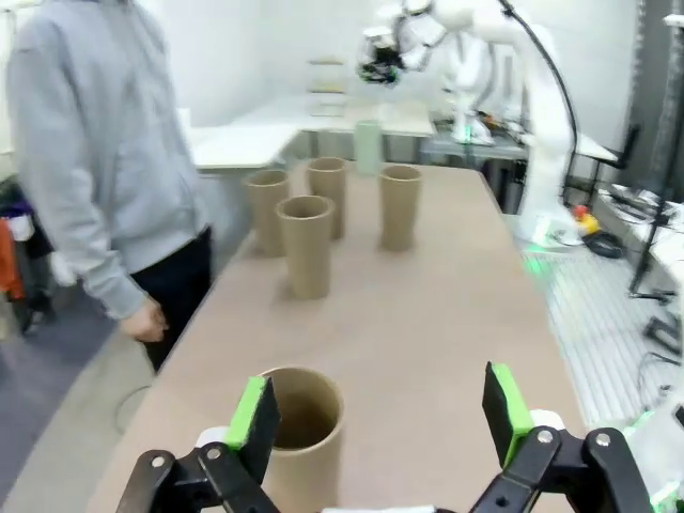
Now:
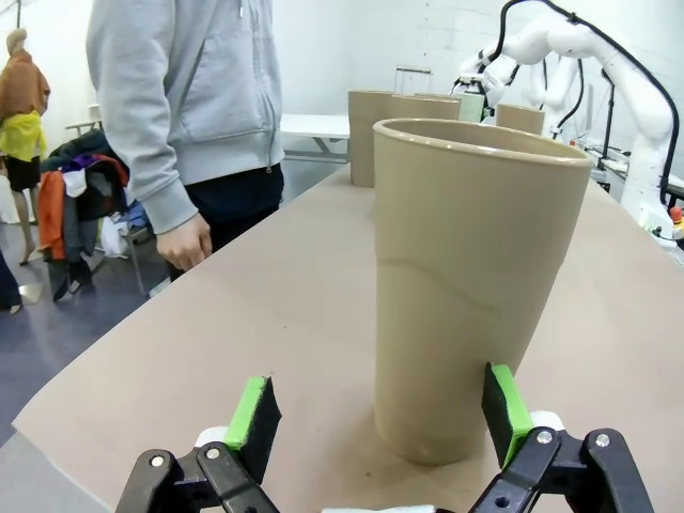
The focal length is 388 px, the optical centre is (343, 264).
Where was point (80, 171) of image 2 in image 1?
[23, 216]
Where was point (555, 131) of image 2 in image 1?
[469, 114]
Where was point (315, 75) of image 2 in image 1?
[235, 69]
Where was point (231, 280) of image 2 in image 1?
[185, 391]
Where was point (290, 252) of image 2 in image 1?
[220, 357]
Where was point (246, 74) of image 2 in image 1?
[160, 166]
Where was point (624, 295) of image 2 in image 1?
[472, 363]
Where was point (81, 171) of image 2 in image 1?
[24, 216]
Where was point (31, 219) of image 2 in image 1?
out of view
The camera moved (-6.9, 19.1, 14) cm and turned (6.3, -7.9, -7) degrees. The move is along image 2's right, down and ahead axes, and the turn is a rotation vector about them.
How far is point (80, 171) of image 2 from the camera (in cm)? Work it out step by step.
Same point in image 1: (23, 216)
Lens distortion: too large to triangulate
Depth by eye ≈ 143.4 cm
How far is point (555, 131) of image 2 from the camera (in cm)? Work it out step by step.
Same point in image 1: (469, 114)
Lens distortion: too large to triangulate
Depth by eye ≈ 183.6 cm
